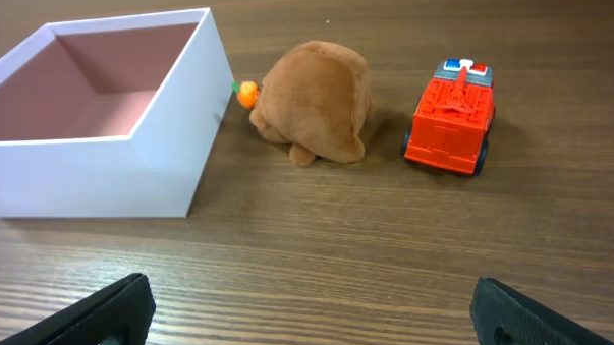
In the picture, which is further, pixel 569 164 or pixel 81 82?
pixel 81 82

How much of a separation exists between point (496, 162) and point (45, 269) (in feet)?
1.236

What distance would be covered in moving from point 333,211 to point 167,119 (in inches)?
5.73

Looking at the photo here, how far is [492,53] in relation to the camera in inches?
14.88

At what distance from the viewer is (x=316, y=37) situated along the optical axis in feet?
1.486

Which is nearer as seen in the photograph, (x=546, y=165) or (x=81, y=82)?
(x=546, y=165)

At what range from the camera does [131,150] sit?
215 millimetres

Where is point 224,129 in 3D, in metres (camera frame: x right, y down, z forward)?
(-0.086, -0.045, 0.347)

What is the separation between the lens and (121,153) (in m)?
0.217

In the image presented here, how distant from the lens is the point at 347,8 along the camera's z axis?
1.634 feet

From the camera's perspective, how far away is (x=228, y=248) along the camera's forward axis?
0.832ft

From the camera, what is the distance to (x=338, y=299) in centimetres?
21.8

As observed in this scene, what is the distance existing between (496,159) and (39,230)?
39.9 centimetres

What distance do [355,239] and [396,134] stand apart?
11.8 cm

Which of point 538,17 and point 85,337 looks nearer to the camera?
point 85,337

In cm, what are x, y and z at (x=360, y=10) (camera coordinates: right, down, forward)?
(8.1, -24.2, 49.0)

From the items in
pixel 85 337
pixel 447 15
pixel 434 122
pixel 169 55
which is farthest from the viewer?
pixel 447 15

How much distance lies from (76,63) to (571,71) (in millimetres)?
550

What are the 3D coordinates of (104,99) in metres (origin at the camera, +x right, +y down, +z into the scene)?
(-0.254, -0.092, 0.415)

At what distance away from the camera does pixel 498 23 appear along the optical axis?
41.8 centimetres

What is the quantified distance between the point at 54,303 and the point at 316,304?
192 mm

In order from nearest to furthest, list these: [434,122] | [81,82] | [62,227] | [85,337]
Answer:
[85,337]
[434,122]
[62,227]
[81,82]

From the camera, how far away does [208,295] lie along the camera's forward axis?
0.758 ft
